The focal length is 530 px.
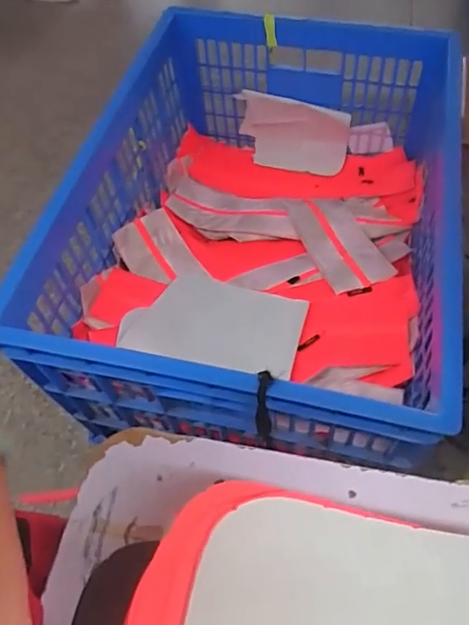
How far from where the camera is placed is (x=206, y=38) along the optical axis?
1.074 metres

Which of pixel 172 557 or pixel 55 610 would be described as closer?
pixel 172 557

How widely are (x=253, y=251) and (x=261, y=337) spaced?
276mm

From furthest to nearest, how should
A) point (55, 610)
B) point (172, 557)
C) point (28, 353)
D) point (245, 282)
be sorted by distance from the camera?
point (245, 282), point (28, 353), point (55, 610), point (172, 557)

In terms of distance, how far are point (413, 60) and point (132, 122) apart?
579 mm

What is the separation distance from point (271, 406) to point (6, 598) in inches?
16.69

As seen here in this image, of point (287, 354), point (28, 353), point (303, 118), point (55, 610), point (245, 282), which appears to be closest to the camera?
point (55, 610)

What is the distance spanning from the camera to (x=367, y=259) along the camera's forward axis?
3.483 feet

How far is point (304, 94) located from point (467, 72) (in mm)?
379

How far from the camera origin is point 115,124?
3.073ft

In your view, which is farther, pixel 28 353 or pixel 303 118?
pixel 303 118

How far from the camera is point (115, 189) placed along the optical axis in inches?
38.43

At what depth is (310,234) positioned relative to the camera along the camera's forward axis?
112.9cm

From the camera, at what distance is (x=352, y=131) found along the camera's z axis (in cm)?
118.7

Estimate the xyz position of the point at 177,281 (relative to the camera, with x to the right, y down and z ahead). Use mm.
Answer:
(-109, -62, 1033)

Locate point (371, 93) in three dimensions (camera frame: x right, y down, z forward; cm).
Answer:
(30.3, -48.3, 111.3)

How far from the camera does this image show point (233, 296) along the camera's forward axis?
0.999 metres

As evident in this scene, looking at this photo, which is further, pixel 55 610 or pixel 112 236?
pixel 112 236

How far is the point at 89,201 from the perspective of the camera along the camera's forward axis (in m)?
0.868

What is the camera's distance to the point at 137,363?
68.9 cm

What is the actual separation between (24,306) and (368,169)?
0.863 meters

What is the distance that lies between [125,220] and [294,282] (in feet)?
1.182

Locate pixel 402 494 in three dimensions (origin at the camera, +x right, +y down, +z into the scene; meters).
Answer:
(0.133, 0.141, 0.435)
